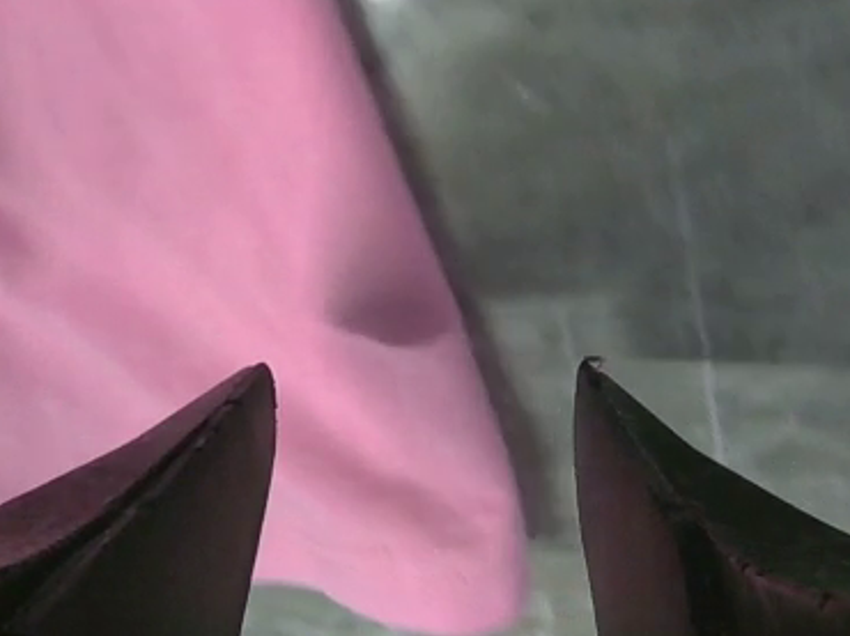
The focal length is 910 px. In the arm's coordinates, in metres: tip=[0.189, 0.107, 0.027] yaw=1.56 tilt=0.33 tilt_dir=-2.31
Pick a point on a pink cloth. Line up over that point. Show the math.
Pink cloth: at (49, 166)
Where the gripper would land: (444, 330)
Offset right in the image ≈ -0.073 m
Offset up in the image ≈ 0.023 m
Image right, in the arm's axes = (cos(yaw), sin(yaw)) = (cos(1.56), sin(1.56)) = (0.011, 1.000)
Image up, in the arm's axes = (-sin(yaw), cos(yaw)) = (-1.000, 0.011)
Move = offset right × image right + offset up × image up = -0.073 × (0.011, 1.000) + 0.023 × (-1.000, 0.011) = (-0.024, -0.073) m
Goal = tip + move = (0.189, 0.107) + (-0.024, -0.073) = (0.165, 0.034) m
Distance to move = √((-0.024)² + (-0.073)²) = 0.077 m
Lined up to begin with (within 0.02 m)? 0.077 ≥ 0.02, so no
